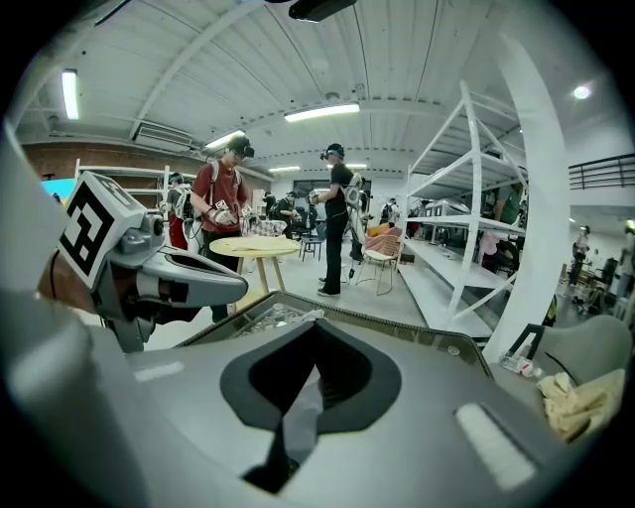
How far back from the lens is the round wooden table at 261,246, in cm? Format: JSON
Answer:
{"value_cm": 86.7}
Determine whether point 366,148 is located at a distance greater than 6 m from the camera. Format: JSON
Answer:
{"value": false}
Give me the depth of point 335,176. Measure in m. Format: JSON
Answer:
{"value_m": 1.496}
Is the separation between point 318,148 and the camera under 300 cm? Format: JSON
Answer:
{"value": false}
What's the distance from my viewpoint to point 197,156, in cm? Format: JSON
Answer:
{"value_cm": 309.9}
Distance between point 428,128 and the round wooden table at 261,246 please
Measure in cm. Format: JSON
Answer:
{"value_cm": 366.0}
